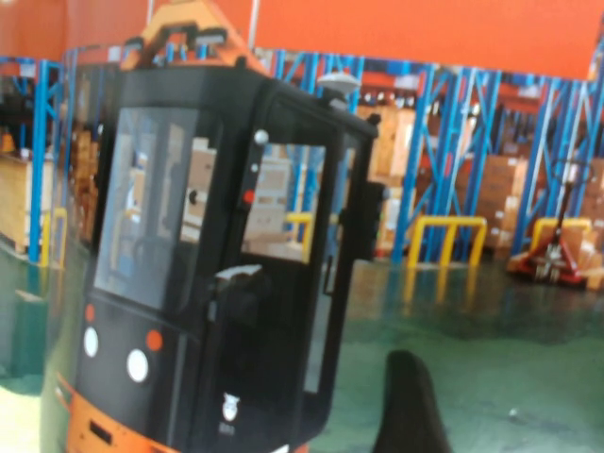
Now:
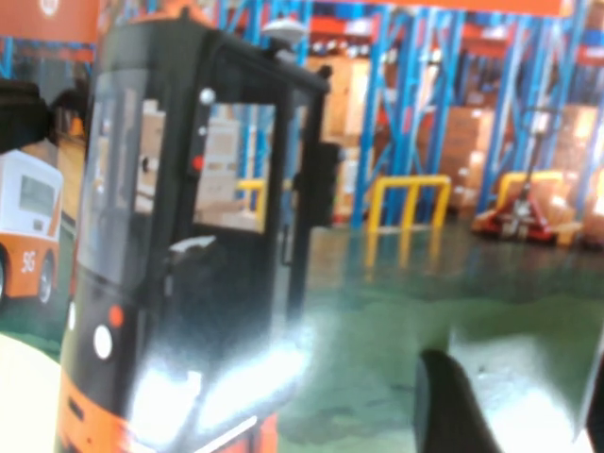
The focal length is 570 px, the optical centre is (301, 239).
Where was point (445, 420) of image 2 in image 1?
on the gripper
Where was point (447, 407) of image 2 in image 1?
on the gripper
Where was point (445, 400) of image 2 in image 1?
on the gripper
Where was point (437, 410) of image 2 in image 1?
on the gripper
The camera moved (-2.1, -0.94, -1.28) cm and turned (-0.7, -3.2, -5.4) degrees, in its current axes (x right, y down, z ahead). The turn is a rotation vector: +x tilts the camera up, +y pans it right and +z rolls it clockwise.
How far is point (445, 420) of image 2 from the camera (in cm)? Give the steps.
Same point in image 1: it moves with the camera, so can't triangulate
Depth ~ 8.8 cm
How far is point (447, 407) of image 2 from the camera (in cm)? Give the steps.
Same point in image 1: it moves with the camera, so can't triangulate
Depth ~ 9.1 cm
